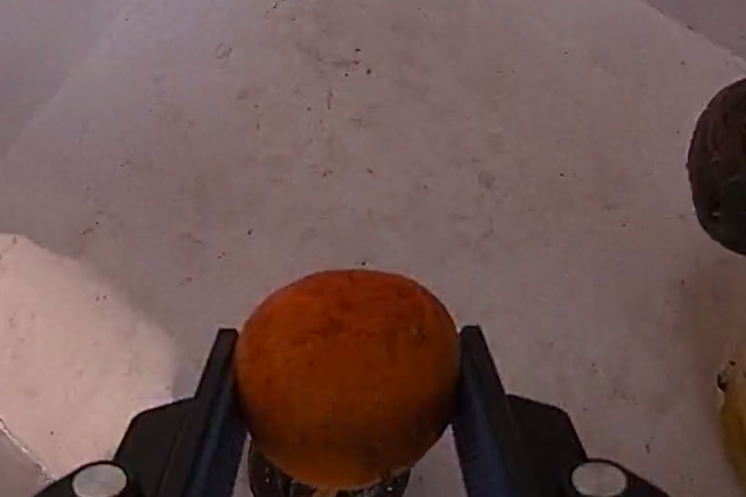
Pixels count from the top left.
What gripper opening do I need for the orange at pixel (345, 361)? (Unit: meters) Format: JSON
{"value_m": 0.033}
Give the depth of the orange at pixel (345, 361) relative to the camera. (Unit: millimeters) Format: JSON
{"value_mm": 97}
